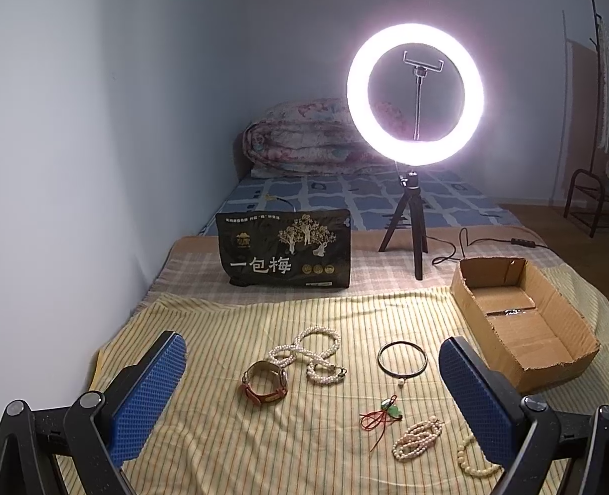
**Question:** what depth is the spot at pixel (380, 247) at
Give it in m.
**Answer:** 0.671 meters

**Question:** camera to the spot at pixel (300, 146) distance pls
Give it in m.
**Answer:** 1.246 meters

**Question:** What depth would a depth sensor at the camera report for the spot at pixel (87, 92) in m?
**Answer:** 0.355 meters

